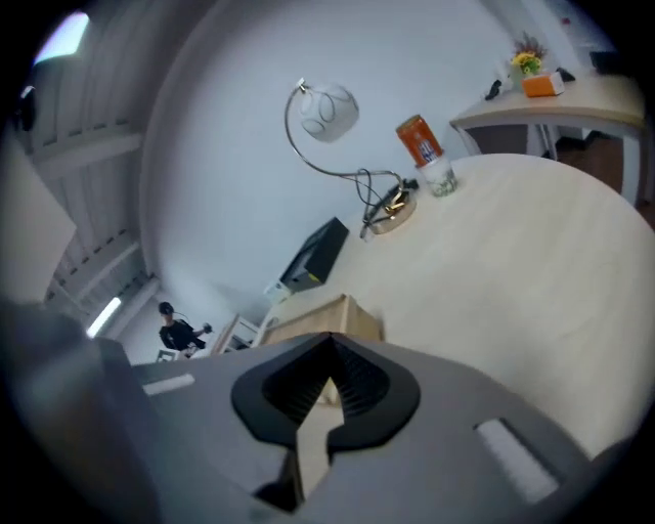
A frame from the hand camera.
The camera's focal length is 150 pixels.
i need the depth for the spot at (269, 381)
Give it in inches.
2.1
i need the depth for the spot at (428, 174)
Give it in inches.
10.3
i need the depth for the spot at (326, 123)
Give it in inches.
10.5
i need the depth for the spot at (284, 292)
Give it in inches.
24.7
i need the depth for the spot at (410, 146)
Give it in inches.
9.3
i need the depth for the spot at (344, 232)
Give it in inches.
23.8
